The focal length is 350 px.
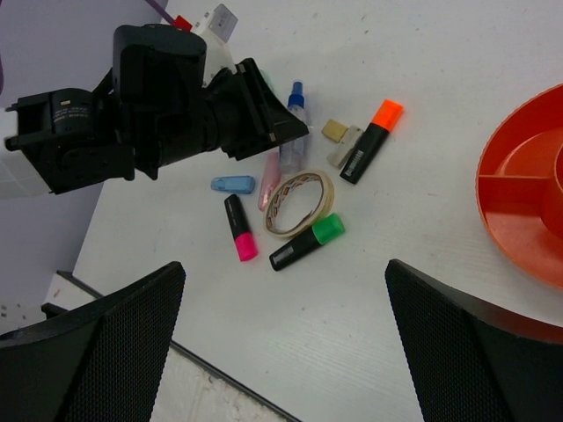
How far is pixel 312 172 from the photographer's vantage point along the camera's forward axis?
0.436 meters

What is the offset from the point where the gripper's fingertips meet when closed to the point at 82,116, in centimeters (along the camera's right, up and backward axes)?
(-15.8, 9.5, -11.5)

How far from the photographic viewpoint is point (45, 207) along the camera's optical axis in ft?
2.406

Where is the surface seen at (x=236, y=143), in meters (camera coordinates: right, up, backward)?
(-0.058, 0.081, -0.386)

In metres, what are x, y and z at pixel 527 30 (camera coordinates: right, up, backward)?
(0.244, 0.190, -0.349)

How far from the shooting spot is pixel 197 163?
1.958 feet

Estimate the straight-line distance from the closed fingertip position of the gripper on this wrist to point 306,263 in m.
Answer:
0.280

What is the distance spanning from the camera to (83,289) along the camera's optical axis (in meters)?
0.692

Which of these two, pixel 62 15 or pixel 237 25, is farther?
pixel 62 15

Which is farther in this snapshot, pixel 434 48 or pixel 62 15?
pixel 62 15

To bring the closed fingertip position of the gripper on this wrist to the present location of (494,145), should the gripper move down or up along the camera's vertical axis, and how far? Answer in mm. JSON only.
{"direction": "up", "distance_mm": 72}

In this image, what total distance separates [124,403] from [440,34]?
0.464 m

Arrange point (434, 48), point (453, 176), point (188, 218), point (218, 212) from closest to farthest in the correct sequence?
point (453, 176) < point (434, 48) < point (218, 212) < point (188, 218)

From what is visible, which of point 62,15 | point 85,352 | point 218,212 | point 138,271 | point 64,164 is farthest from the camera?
point 62,15

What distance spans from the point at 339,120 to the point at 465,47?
16.2 centimetres

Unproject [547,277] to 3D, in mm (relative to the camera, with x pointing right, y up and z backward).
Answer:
(212, -50, -280)

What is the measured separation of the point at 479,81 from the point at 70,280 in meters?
0.814

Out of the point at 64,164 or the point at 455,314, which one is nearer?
the point at 455,314

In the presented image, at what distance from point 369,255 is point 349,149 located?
0.131 m

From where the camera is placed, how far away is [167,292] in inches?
4.96

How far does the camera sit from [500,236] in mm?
298

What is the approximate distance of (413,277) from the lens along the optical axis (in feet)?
0.383

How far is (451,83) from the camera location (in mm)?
380

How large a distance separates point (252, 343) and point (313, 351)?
9.1 cm

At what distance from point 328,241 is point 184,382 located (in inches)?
11.45

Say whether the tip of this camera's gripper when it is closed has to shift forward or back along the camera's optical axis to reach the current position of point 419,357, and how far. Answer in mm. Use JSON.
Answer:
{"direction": "back", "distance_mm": 38}

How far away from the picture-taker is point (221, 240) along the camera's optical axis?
51.8 cm
